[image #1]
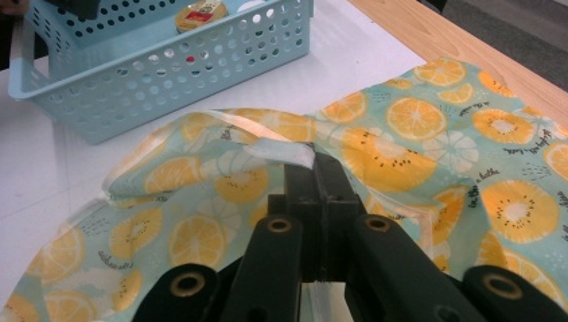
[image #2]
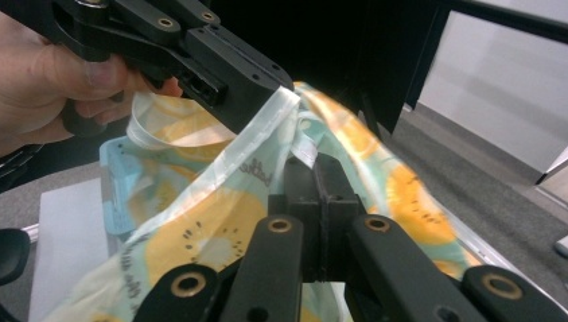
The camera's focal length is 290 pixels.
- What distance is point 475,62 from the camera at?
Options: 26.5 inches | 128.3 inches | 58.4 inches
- 58.4 inches
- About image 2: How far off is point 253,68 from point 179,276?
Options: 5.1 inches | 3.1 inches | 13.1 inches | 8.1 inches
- 3.1 inches
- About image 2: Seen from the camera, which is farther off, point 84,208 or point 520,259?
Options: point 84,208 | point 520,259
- point 520,259
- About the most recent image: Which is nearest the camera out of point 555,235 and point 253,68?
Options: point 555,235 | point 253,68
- point 253,68
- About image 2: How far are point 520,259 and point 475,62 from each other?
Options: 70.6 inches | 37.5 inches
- 37.5 inches
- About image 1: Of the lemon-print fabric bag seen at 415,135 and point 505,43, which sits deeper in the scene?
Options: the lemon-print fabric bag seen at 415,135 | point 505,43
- point 505,43
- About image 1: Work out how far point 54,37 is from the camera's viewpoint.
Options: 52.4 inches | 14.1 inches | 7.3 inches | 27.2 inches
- 14.1 inches
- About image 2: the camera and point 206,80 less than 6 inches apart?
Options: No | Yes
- Yes
